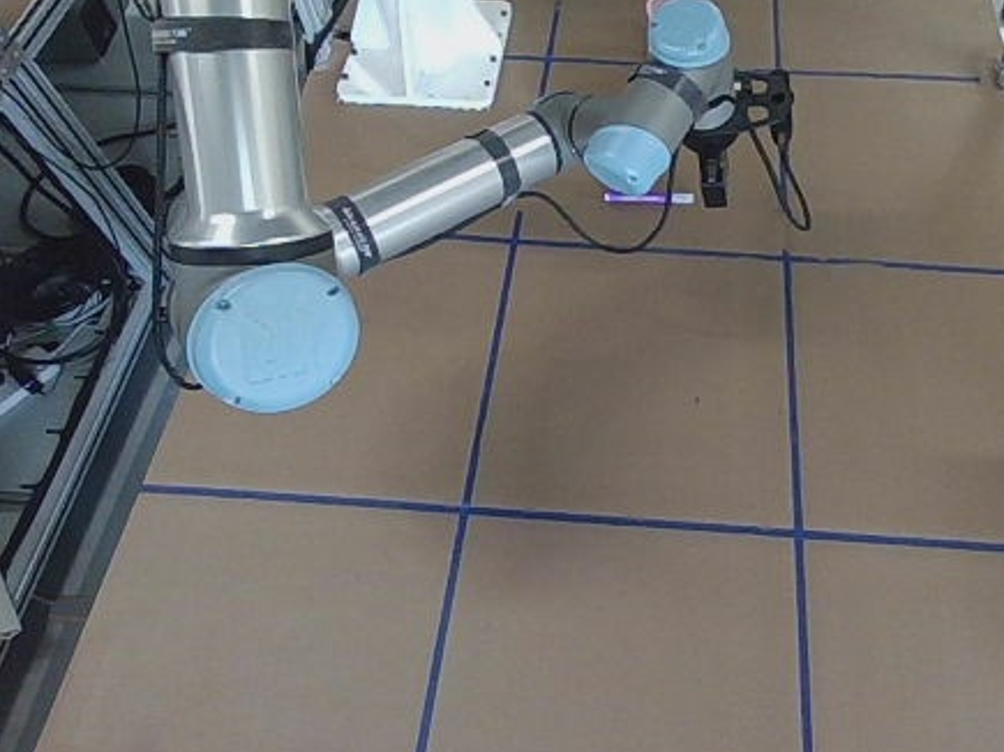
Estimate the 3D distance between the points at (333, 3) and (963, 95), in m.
1.07
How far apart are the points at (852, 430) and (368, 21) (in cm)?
101.9
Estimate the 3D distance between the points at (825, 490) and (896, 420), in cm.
13.9
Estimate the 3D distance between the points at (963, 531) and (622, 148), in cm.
61.8
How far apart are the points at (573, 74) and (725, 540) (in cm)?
82.4
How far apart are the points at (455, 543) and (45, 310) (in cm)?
153.1
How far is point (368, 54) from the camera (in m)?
1.46
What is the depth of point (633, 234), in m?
1.26
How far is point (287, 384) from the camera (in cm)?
62.8
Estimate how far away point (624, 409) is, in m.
1.10
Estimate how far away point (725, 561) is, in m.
0.99
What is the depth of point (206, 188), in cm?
60.9
